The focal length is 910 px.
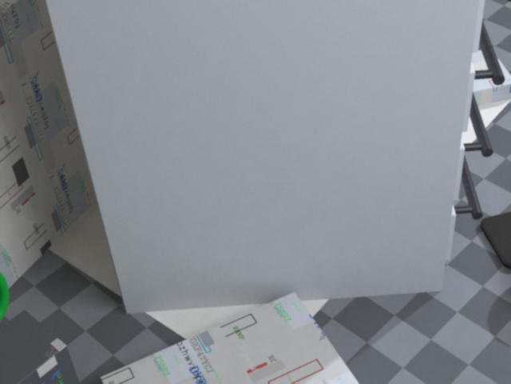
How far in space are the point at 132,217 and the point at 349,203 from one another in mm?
197

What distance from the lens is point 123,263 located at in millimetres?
873

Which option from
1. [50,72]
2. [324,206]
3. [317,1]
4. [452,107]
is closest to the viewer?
[317,1]

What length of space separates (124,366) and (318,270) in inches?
8.14

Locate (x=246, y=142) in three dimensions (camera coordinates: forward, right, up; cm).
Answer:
(77.2, -0.8, 4.1)

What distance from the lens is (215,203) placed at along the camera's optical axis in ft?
2.695

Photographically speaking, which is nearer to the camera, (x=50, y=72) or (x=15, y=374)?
(x=15, y=374)

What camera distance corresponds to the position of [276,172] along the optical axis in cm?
79.7

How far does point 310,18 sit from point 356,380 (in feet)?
1.104

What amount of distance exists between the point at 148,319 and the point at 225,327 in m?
0.089

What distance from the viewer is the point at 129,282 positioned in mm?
893

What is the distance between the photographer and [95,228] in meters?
1.014

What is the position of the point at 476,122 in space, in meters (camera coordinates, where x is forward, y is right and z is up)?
(0.887, 0.214, 0.068)

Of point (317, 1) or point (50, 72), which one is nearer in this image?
point (317, 1)

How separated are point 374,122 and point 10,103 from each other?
347mm

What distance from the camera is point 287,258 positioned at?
2.878ft

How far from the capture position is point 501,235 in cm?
95.9

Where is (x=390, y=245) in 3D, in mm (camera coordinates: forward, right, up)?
(871, 128, -51)

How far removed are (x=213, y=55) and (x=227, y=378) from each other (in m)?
0.306

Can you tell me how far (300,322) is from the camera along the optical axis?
0.880 m

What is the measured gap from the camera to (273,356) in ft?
2.799

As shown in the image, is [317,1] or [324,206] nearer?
[317,1]

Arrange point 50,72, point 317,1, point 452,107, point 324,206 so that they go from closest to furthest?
point 317,1, point 452,107, point 324,206, point 50,72
